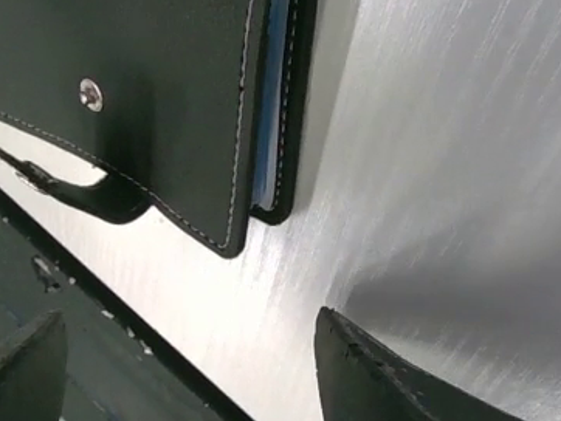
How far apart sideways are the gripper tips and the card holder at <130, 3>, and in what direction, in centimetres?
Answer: Probably 1.2 cm left.
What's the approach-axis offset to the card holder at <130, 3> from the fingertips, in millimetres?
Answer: 38 mm from the fingertips.
